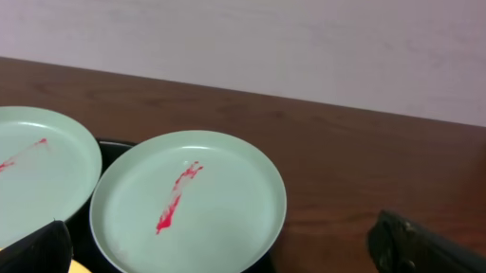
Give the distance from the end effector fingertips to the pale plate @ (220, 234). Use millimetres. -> 190 millimetres away.
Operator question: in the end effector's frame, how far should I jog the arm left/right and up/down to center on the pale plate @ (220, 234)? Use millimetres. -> Shift 6 millimetres right and 129 millimetres down.
